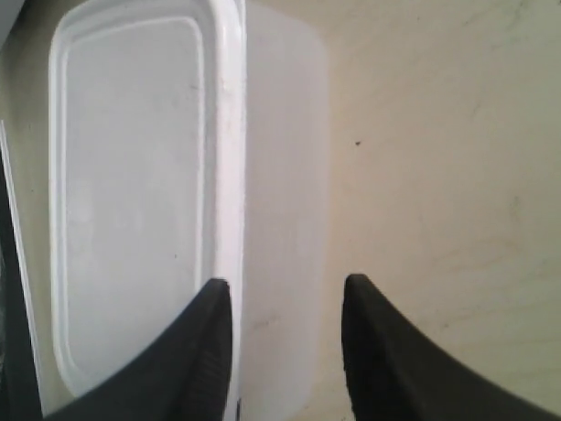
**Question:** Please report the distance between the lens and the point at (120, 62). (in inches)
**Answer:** roughly 7.1 inches

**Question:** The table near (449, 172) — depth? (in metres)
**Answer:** roughly 0.155 metres

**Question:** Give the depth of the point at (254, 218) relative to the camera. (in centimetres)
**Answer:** roughly 22.1 centimetres

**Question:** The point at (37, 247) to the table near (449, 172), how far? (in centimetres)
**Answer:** roughly 36.9 centimetres

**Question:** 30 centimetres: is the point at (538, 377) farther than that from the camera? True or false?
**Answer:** false

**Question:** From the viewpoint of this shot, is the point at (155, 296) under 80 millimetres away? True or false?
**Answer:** false

